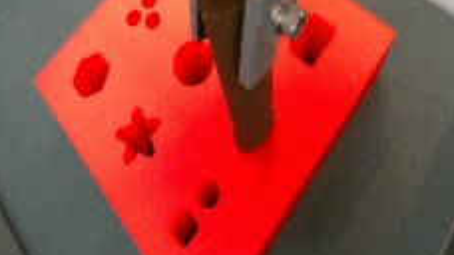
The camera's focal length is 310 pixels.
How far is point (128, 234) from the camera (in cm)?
27.8
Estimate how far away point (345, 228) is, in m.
0.25
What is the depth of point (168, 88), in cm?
26.5
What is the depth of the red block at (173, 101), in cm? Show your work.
Real size ~ 23.4 cm
Endpoints: (73, 37), (305, 187)
Apparent size = sqrt((305 - 73)**2 + (187 - 37)**2) = 276 px
Depth = focal length * real size / apparent size = 310 * 23.4 / 276 = 26.3 cm
